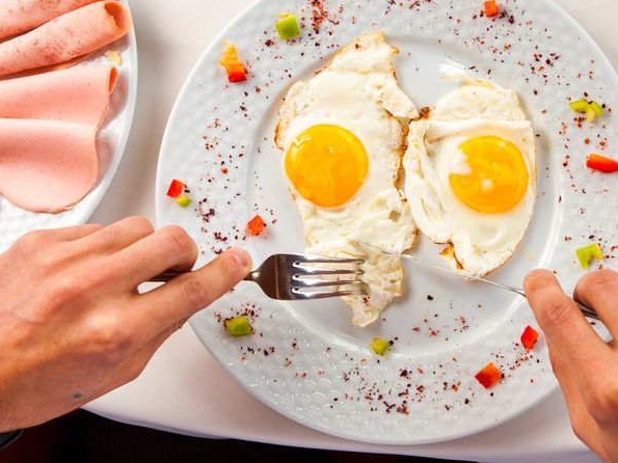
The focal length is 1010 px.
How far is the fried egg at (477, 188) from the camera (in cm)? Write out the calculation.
Edge pixels: (468, 77), (470, 274)
Actual span ≈ 11.0 cm
Apparent span = sqrt((470 - 468)^2 + (274 - 77)^2) = 197 px
Distance from the camera = focal length * actual span / apparent span = 1010 * 11.0 / 197 = 56.4 cm
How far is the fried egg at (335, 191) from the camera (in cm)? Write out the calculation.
Edge pixels: (327, 61), (400, 297)
Actual span ≈ 14.0 cm
Apparent span = sqrt((400 - 327)^2 + (297 - 61)^2) = 247 px
Distance from the camera = focal length * actual span / apparent span = 1010 * 14.0 / 247 = 57.2 cm
